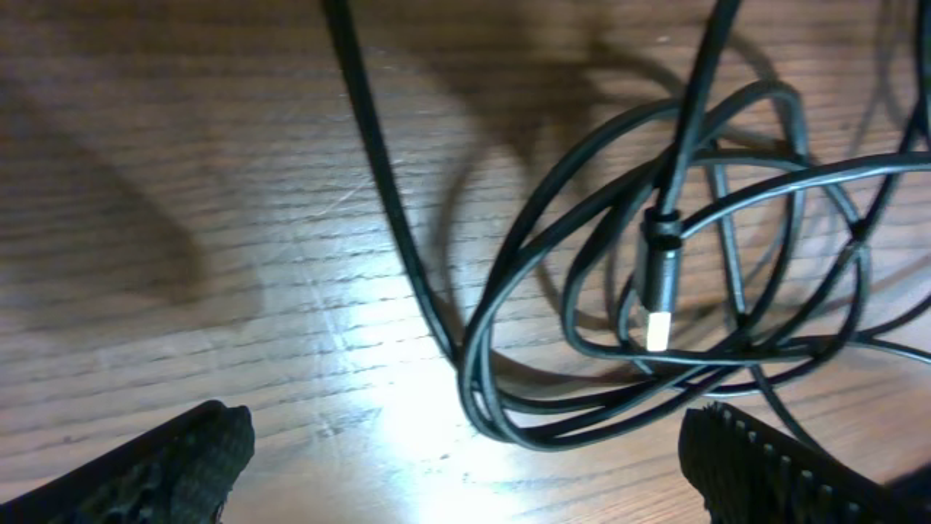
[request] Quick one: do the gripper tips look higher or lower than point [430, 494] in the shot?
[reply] higher
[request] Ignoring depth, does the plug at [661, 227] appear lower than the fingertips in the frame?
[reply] no
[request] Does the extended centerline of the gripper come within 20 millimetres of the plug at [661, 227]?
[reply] no
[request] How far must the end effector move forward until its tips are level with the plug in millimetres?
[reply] 21
